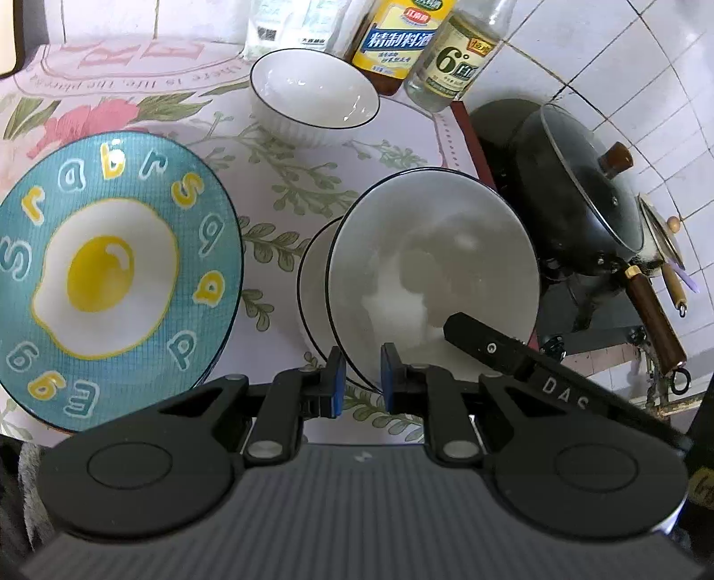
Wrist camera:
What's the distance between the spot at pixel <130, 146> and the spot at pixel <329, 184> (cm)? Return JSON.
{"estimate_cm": 17.8}
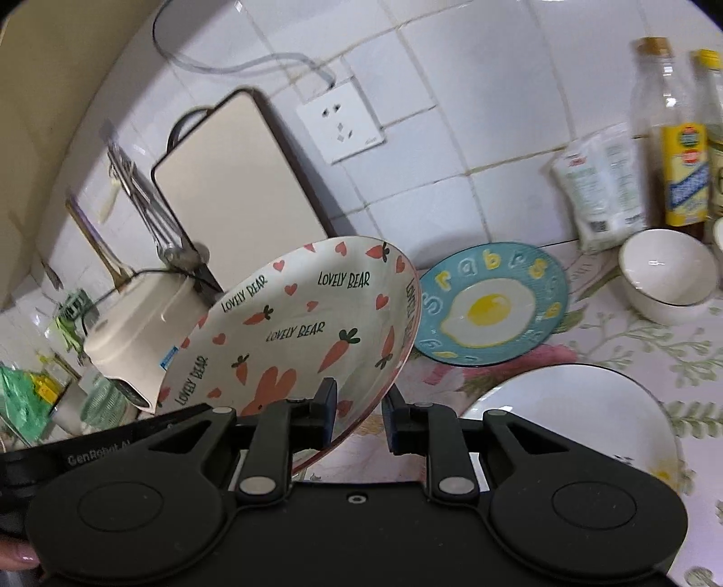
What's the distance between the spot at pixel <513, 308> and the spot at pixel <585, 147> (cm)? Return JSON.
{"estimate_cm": 21.8}
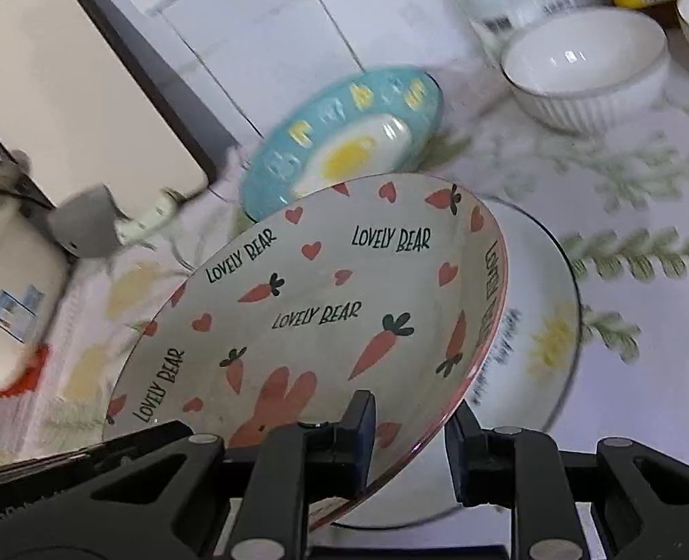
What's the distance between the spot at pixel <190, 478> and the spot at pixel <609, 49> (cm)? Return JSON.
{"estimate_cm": 38.1}
